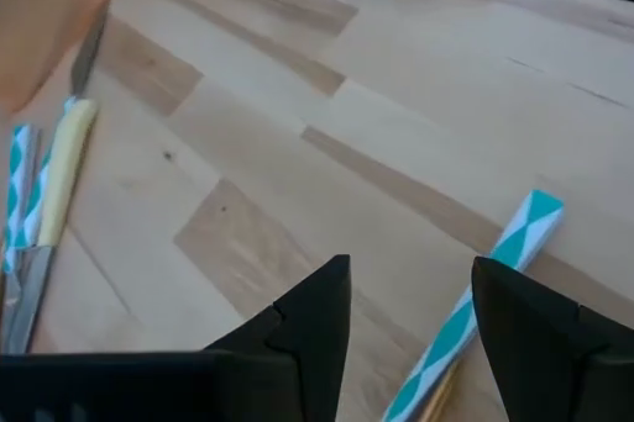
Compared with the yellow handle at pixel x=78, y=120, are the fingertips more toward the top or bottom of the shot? bottom
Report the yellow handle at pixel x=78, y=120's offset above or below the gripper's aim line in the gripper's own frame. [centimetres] up 1.6 centimetres
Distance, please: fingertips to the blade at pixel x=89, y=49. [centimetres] approximately 35.4 centimetres
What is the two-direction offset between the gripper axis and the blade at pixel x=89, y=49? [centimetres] left 24.4 centimetres; up 6.3 centimetres
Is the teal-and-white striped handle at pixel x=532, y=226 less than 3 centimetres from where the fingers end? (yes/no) no
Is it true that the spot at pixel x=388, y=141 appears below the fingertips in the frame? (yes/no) no
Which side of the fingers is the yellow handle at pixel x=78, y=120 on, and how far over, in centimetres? left 21.9 centimetres
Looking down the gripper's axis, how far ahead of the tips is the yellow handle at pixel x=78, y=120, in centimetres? approximately 18.3 centimetres
